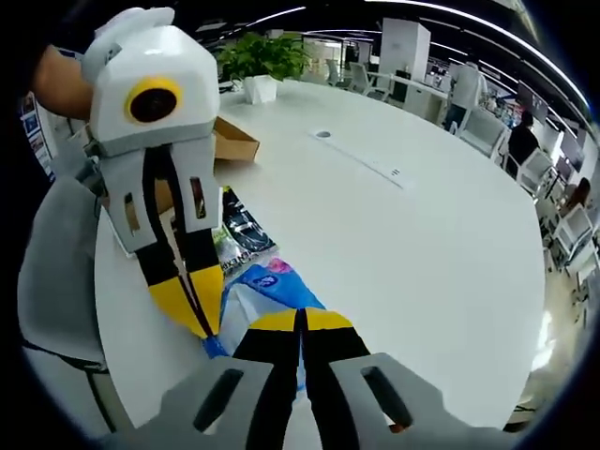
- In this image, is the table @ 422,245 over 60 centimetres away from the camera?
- Nope
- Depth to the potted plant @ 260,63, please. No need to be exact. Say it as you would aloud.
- Fifty-six centimetres
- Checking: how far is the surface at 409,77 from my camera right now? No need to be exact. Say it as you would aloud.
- Three hundred fifty-four centimetres
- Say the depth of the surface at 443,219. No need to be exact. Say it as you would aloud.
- Twenty-eight centimetres
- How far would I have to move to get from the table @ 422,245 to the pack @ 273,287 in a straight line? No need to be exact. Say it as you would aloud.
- Twenty-two centimetres
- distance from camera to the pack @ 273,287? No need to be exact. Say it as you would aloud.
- Fifteen centimetres
